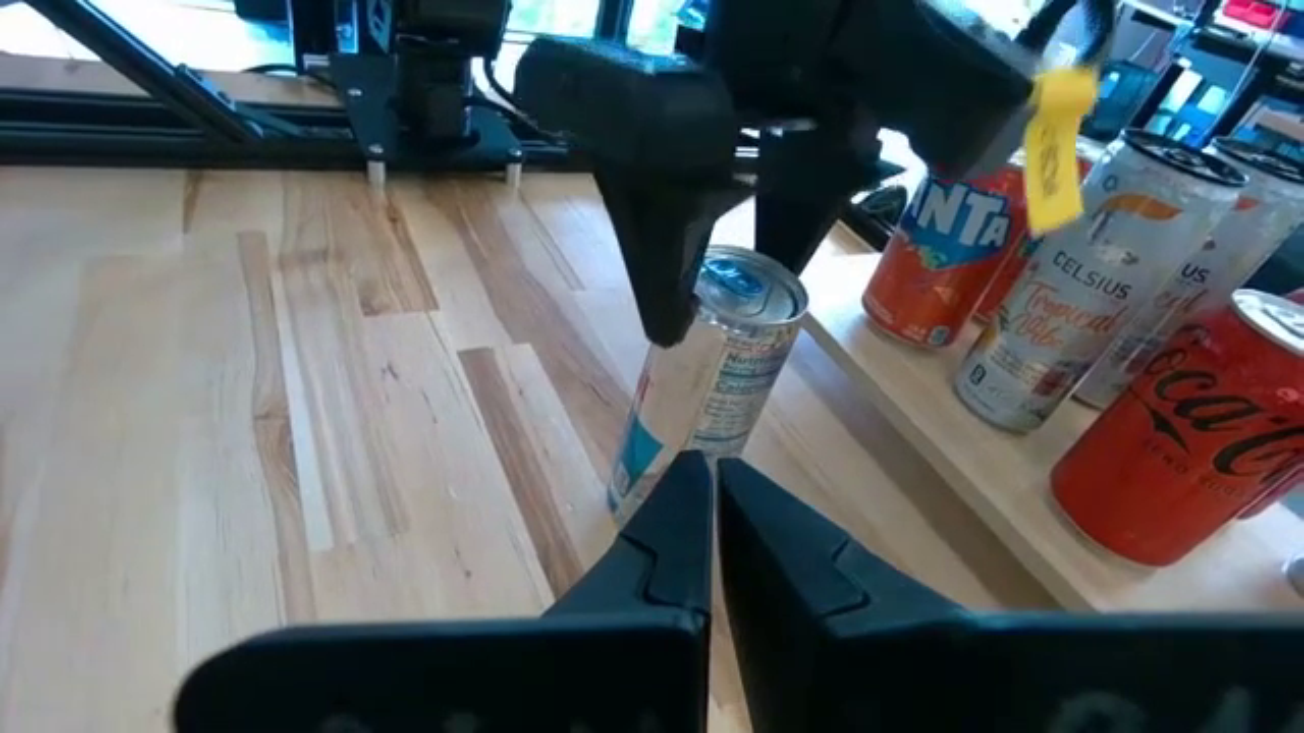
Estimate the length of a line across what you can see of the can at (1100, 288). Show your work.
Real size ≈ 5.1 cm
Endpoints: (1042, 246), (1133, 312)
Apparent size = sqrt((1133 - 1042)^2 + (312 - 246)^2) = 112 px
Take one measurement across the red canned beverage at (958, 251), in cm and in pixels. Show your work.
Real size ≈ 5.8 cm
Endpoints: (904, 220), (993, 272)
Apparent size = sqrt((993 - 904)^2 + (272 - 220)^2) = 103 px
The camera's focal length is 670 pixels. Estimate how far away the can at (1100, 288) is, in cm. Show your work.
Distance = focal length * real size / apparent size = 670 * 5.1 / 112 = 30.5 cm
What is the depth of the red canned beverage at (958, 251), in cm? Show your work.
Distance = focal length * real size / apparent size = 670 * 5.8 / 103 = 37.7 cm
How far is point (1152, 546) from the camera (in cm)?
30.0
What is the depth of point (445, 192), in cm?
51.8
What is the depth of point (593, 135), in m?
0.17
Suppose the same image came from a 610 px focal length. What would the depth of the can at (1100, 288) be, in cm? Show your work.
Distance = focal length * real size / apparent size = 610 * 5.1 / 112 = 27.8 cm
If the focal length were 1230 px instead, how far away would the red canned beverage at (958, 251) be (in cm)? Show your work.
Distance = focal length * real size / apparent size = 1230 * 5.8 / 103 = 69.3 cm
